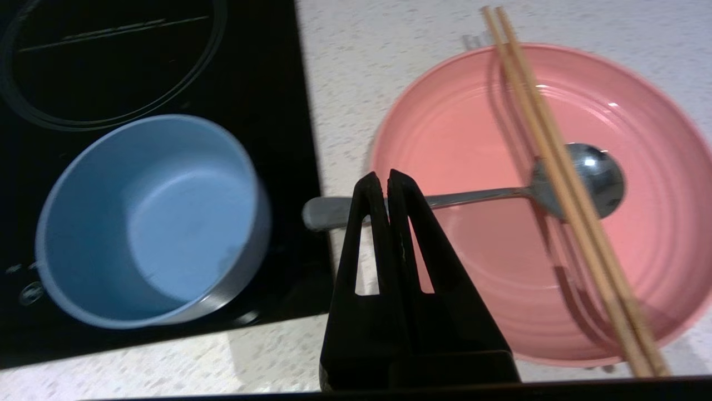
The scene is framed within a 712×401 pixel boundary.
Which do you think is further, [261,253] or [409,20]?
[409,20]

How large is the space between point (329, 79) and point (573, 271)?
21.6cm

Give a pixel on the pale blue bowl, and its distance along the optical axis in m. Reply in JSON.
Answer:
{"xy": [151, 223], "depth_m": 0.248}

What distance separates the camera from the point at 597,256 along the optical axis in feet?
0.637

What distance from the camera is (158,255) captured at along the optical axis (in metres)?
0.241

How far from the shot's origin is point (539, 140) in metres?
0.225

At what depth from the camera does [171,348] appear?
231 mm

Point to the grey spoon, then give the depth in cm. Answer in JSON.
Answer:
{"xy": [590, 179], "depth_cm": 22.4}

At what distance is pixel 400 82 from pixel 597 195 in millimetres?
155

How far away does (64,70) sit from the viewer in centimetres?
31.6

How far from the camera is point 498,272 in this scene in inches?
8.64

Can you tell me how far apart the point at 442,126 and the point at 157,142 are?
189mm

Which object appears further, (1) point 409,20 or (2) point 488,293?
(1) point 409,20

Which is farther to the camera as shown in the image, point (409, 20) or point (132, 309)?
point (409, 20)

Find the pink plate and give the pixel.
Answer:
(476,277)

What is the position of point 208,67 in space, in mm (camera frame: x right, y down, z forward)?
(-113, -113, 298)

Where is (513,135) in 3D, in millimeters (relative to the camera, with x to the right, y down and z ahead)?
(115, -49, 250)

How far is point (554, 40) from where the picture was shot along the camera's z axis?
11.03 inches

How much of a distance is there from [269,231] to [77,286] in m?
0.105

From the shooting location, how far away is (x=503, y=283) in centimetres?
21.7
